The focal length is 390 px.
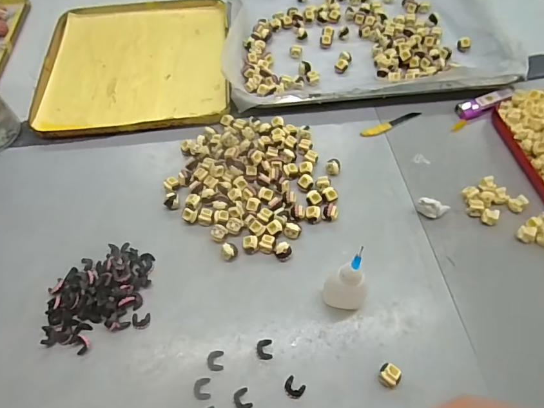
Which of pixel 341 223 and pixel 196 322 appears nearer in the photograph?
pixel 196 322

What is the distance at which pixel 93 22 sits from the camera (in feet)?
1.866

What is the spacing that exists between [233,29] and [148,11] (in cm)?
17.9

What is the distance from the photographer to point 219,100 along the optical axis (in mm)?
486

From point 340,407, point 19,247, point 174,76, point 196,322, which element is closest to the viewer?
point 340,407

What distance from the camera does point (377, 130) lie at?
17.89 inches

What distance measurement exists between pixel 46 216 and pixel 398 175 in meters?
0.377

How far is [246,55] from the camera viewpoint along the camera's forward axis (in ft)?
1.659

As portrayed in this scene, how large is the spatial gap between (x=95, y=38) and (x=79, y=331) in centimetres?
41.6

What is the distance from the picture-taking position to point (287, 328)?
34.0 cm

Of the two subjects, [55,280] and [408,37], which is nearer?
[55,280]

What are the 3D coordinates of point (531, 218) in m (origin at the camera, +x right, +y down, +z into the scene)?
(0.252, 0.014, 0.378)

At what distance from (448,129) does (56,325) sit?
1.495 ft

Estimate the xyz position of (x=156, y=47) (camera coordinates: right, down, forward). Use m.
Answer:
(-0.160, -0.217, 0.542)

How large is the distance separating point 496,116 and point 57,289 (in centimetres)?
49.9

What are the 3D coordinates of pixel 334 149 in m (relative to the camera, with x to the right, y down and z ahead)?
(0.071, -0.062, 0.444)

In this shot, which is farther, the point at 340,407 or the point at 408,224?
the point at 408,224

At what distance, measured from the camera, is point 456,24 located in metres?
0.544

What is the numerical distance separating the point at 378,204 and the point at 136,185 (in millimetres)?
261

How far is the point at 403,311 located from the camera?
34.4 cm

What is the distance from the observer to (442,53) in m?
0.502

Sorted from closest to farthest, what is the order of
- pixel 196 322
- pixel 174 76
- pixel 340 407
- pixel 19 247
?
pixel 340 407 < pixel 196 322 < pixel 19 247 < pixel 174 76

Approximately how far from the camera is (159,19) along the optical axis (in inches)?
22.53
